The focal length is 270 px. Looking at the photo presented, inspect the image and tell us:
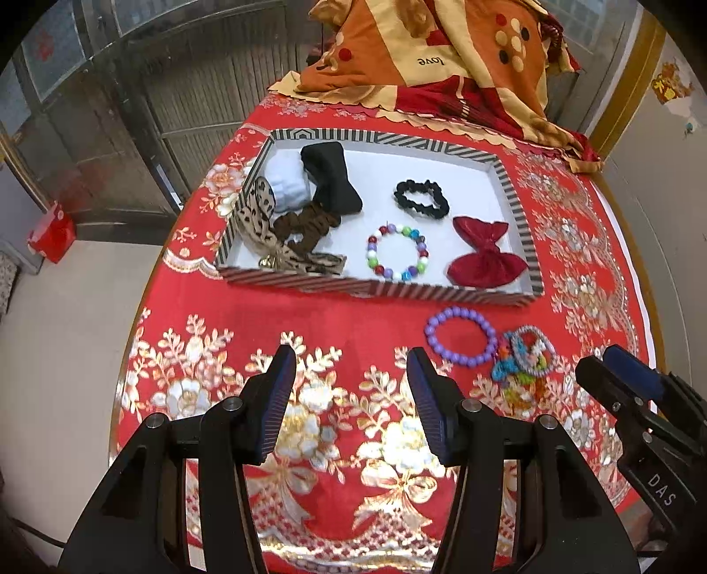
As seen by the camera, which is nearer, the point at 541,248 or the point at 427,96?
the point at 541,248

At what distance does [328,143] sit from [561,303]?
359 mm

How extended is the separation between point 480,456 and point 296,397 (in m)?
0.190

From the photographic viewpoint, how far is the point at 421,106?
1.367 feet

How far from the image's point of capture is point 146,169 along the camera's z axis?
87.0 centimetres

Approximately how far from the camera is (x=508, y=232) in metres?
0.301

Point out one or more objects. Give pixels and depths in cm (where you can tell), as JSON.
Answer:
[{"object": "red bow", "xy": [486, 258], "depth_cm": 26.3}, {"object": "striped tray", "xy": [379, 290], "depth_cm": 24.6}, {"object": "black scrunchie", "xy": [420, 198], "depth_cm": 32.0}, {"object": "multicolour bead bracelet", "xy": [397, 258]}, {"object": "purple bead bracelet", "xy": [460, 336]}, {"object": "red bag", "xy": [50, 236]}]

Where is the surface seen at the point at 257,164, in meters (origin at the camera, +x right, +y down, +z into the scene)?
(-0.115, -0.154, 0.301)

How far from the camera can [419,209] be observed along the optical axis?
29.1cm

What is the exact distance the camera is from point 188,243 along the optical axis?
0.276 m

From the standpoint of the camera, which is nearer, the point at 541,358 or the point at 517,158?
the point at 541,358

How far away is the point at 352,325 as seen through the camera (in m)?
0.250

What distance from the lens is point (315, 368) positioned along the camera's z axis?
231 millimetres

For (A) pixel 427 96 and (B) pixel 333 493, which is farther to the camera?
(A) pixel 427 96

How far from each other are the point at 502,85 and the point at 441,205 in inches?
15.37

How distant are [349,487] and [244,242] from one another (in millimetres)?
258

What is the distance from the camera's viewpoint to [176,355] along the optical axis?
227mm

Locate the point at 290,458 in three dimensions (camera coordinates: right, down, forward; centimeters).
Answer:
(-5.1, 14.4, 19.6)
